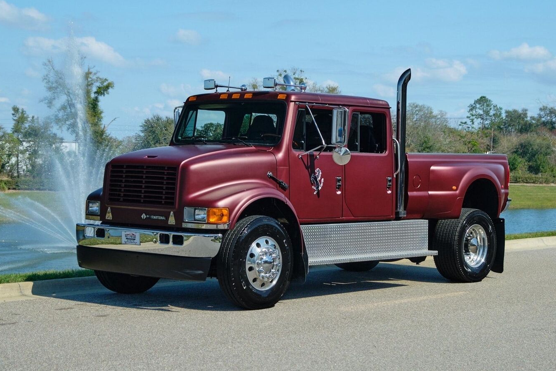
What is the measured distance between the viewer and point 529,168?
256 feet

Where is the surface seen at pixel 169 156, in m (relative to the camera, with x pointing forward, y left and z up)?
(8.58, 1.21, 0.33)

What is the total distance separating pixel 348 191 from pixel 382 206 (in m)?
0.68

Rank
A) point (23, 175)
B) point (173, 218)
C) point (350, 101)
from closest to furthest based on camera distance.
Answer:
point (173, 218)
point (350, 101)
point (23, 175)

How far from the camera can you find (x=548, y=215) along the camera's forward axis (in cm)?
3771

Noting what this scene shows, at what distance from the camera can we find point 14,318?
7.78m

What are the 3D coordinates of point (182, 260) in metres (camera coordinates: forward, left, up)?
(8.06, 1.00, -0.79)

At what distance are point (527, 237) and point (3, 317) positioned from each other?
12.6 meters

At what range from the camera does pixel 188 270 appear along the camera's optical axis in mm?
8038

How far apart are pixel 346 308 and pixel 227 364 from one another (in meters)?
2.96

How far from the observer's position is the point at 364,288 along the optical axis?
411 inches

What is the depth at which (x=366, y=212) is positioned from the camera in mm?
10003

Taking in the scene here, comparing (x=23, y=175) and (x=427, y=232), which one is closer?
(x=427, y=232)

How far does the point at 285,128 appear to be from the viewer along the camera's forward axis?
917 cm

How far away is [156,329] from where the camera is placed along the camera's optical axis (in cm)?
736

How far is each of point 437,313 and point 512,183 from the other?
2371 inches

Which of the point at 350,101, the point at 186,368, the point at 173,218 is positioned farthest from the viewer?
the point at 350,101

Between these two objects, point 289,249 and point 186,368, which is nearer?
point 186,368

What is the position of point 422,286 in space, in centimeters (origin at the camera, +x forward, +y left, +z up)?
(1073, -202, -142)

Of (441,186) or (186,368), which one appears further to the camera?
(441,186)

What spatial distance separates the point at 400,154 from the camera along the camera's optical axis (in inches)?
409

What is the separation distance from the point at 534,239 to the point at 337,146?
897 cm

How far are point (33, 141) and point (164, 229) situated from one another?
3882cm
